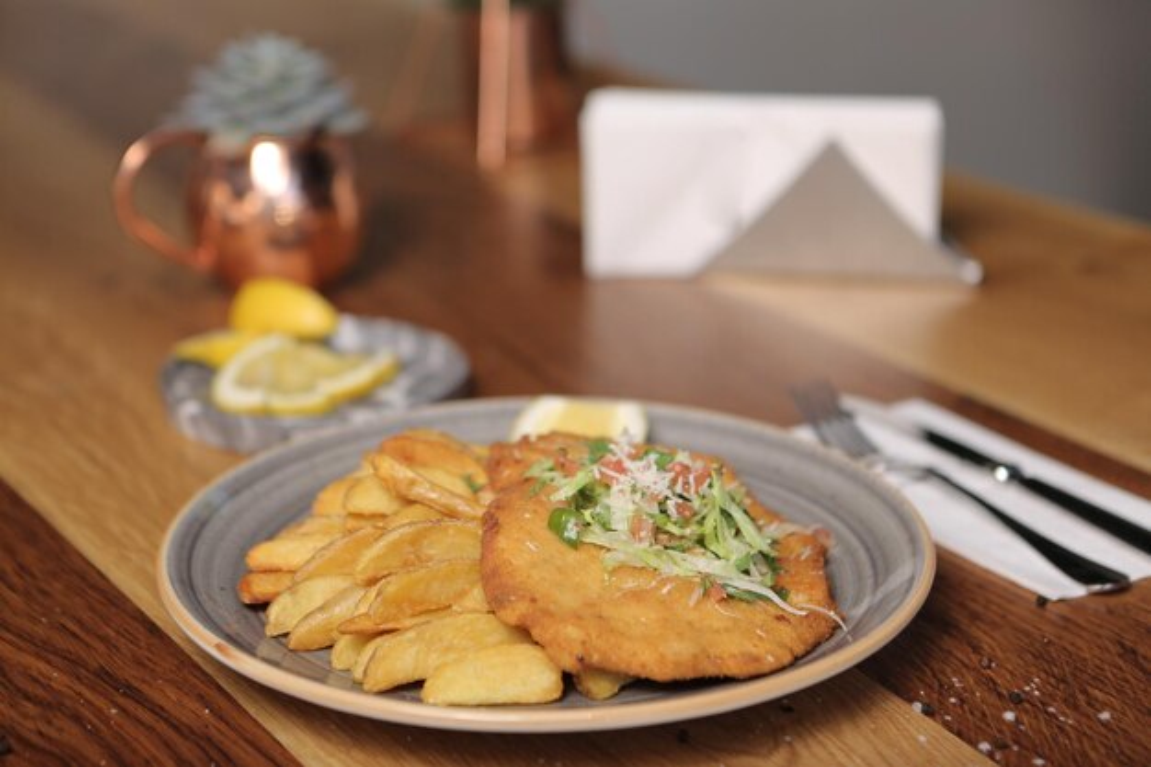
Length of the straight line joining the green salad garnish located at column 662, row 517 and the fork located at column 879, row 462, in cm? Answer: About 19.5 cm.
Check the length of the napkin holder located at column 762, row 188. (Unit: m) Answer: I'd say 0.182 m.
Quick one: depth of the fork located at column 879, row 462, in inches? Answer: Roughly 38.0 in from the viewpoint.
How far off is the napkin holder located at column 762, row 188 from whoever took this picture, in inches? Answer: The napkin holder located at column 762, row 188 sits about 49.7 in away.
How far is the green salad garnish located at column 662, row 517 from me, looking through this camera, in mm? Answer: The camera is 794 mm from the green salad garnish located at column 662, row 517.
